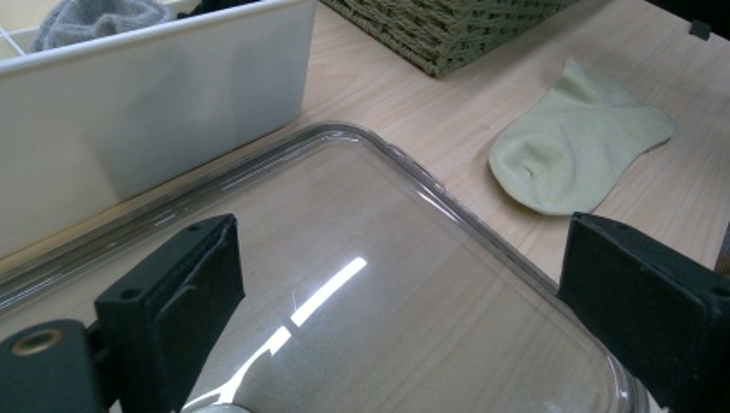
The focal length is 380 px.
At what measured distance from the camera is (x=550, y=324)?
0.167 meters

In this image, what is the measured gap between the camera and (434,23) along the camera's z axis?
9.72 inches

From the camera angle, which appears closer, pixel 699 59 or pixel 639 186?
pixel 639 186

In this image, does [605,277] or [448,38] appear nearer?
[605,277]

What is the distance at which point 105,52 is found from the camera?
0.113m

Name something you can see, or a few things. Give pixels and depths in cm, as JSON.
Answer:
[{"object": "lid", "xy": [345, 207], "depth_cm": 18.7}, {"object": "sock", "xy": [577, 147], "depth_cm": 24.9}]

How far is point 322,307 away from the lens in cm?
15.5

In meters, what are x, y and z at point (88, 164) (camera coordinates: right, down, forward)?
(-0.102, -0.016, 0.137)

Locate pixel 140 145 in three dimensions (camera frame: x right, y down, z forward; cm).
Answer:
(-8.9, -2.4, 14.7)

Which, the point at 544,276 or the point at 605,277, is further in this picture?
the point at 544,276

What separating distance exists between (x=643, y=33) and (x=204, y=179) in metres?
0.459

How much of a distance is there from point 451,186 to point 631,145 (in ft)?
0.506

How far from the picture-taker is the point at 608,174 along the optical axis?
0.788 feet

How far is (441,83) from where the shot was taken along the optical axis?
0.269 meters

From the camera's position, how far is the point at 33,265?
0.142 meters

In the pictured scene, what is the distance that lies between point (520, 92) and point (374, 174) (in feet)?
0.502

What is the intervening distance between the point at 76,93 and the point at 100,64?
0.040 feet

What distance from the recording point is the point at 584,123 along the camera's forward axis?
0.268 metres
